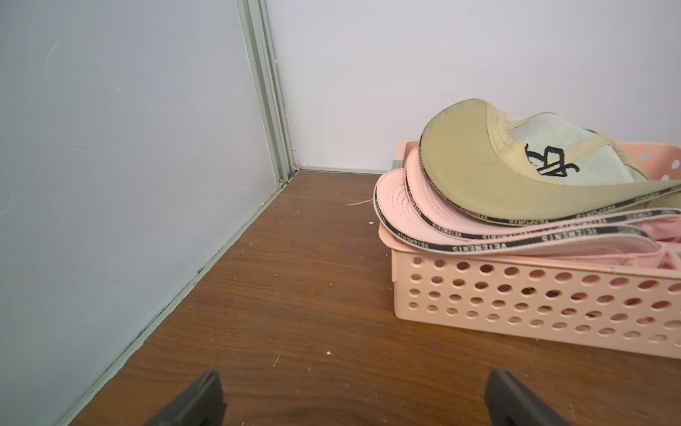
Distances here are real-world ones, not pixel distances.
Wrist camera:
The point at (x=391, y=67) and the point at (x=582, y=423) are 16.8 inches apart.
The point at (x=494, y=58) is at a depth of 14.7 inches.
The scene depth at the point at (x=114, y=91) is 10.3 inches.
